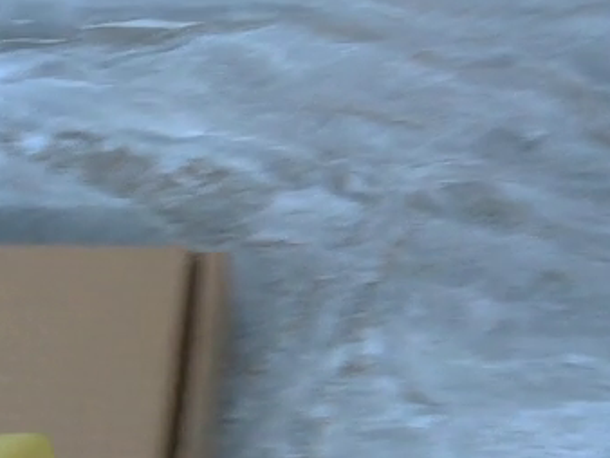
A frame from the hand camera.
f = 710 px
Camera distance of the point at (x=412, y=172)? 34.8 centimeters.
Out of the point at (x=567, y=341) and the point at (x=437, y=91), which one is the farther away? The point at (x=437, y=91).
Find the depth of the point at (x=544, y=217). 33.0 centimeters.
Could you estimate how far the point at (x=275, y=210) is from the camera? 34.4 centimeters.
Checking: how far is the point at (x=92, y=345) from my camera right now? 25.8 centimeters.
